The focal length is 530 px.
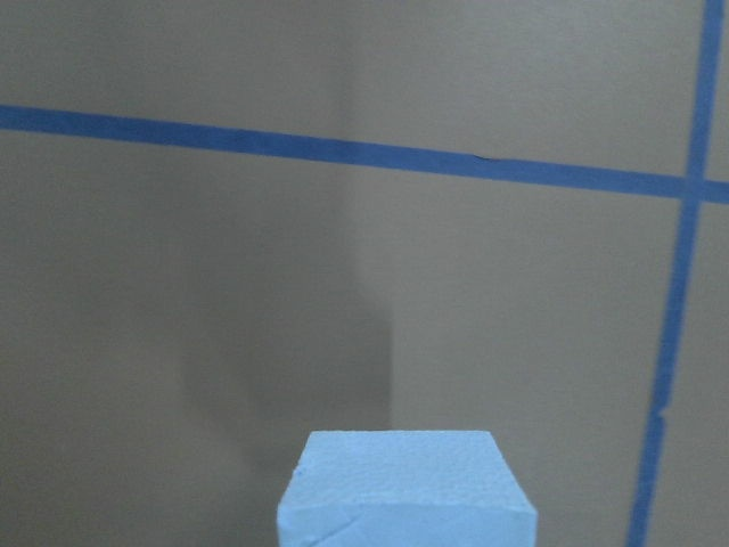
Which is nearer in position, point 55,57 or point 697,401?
point 55,57

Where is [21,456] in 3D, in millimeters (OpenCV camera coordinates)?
(-149, 78, 228)

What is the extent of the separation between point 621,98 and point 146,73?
21.1 cm

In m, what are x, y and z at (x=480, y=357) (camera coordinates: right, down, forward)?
(0.054, 0.038, 0.245)

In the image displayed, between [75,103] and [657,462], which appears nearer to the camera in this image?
[75,103]

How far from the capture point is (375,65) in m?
0.233

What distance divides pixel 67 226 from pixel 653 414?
279mm

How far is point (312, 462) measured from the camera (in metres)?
0.149

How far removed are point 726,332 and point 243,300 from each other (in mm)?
229

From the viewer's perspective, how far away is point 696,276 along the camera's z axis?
251 mm

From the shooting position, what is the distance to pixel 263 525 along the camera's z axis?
0.238 metres

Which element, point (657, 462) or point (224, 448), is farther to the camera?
point (657, 462)

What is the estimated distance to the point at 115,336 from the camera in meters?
0.227

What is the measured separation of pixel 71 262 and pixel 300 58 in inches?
5.15

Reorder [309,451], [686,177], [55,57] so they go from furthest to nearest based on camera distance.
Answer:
[686,177] > [55,57] > [309,451]

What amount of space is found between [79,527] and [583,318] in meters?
0.246

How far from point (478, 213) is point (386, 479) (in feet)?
0.457

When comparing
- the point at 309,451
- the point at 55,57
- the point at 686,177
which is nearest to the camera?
the point at 309,451

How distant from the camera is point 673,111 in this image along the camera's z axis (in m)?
0.245

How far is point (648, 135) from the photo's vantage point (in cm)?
24.5

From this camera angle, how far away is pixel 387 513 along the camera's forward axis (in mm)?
126

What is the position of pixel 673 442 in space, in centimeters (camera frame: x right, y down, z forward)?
(15.0, 8.1, 25.5)

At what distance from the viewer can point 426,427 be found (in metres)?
0.245
